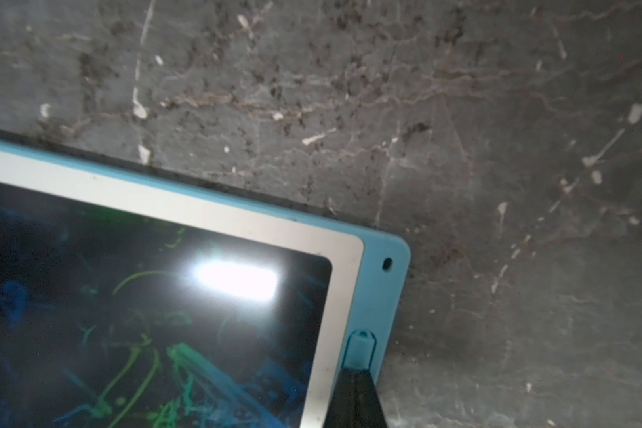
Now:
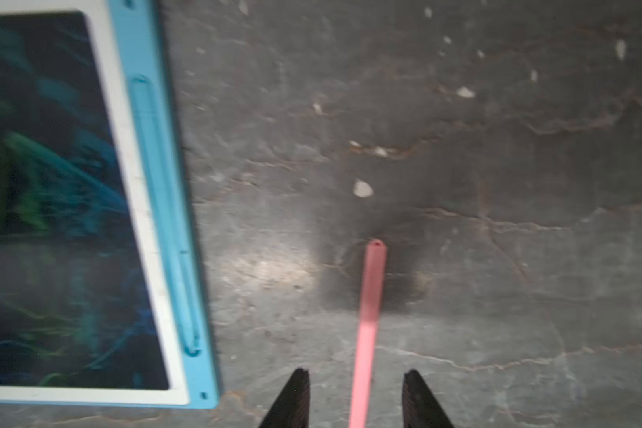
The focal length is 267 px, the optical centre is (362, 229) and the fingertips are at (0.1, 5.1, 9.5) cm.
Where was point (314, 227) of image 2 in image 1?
out of view
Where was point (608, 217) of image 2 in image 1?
out of view
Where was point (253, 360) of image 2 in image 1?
out of view
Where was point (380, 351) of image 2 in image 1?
out of view
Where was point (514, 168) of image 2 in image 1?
out of view
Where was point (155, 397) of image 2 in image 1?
out of view
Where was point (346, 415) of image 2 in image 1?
out of view
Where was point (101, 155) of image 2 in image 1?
[283, 389]
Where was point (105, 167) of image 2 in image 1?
[282, 401]
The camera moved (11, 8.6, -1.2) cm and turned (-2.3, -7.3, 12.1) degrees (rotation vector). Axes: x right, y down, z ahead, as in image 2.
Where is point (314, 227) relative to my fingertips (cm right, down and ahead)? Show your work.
Same point in image 1: out of view, so can't triangulate
Estimated depth ≈ 12.5 cm
Right of the camera = (x - centre x) × depth / focal length = (314 - 362) × 12.5 / 267 = -2.2 cm
Down from the camera = (y - centre y) × depth / focal length = (227 - 229) × 12.5 / 267 = -0.1 cm
From the fingertips = (right, down, depth) - fingertips = (-2.2, -0.1, 12.5) - (0.1, 5.1, 9.5) = (-2.3, -5.2, 3.0) cm
Between the fingers? no
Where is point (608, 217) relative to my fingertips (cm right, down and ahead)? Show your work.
Same point in image 1: out of view, so can't triangulate
Estimated depth ≈ 11.9 cm
Right of the camera = (x - centre x) × depth / focal length = (608 - 362) × 11.9 / 267 = 11.0 cm
Down from the camera = (y - centre y) × depth / focal length = (217 - 229) × 11.9 / 267 = -0.5 cm
From the fingertips = (right, down, depth) - fingertips = (11.0, -0.5, 11.9) - (0.1, 5.1, 9.5) = (10.9, -5.6, 2.4) cm
Between the fingers? no
